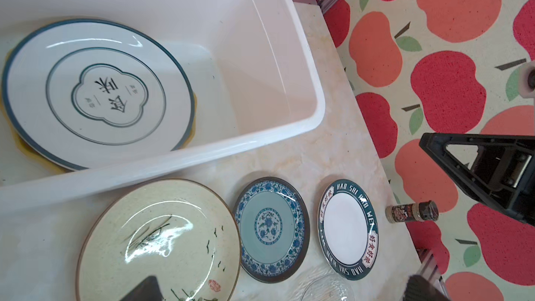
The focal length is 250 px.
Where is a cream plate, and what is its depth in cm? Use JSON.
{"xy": [166, 233], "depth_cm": 31.7}
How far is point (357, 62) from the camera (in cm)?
72.7
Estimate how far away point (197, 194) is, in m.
0.335
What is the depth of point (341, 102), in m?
0.632
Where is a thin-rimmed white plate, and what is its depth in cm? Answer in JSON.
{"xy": [99, 99], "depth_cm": 29.3}
